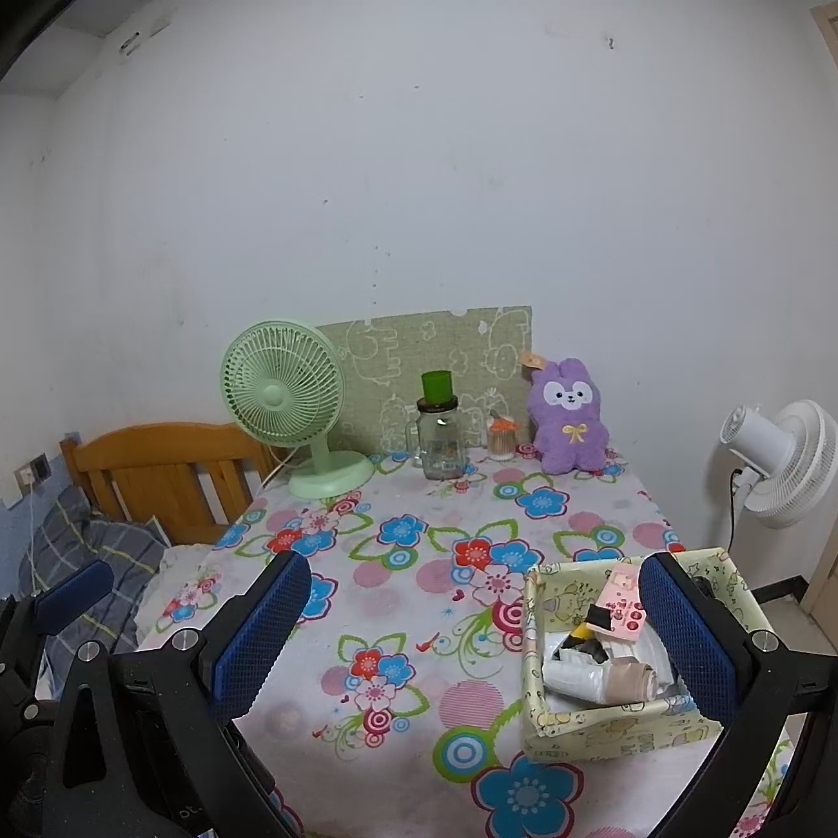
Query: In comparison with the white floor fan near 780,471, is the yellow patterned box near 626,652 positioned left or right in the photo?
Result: Left.
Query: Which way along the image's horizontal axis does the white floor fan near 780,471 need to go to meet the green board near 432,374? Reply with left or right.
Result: Left.
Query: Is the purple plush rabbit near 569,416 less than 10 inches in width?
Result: Yes.
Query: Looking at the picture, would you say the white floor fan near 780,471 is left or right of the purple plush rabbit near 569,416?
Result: Right.
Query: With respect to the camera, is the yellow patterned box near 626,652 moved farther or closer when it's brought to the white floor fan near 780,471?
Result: Farther.
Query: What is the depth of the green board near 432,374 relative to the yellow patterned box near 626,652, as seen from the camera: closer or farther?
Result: Farther.
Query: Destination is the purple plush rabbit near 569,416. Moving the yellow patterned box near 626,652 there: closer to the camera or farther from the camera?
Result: Farther.
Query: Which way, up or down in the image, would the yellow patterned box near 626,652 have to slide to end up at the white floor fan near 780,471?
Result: Up.
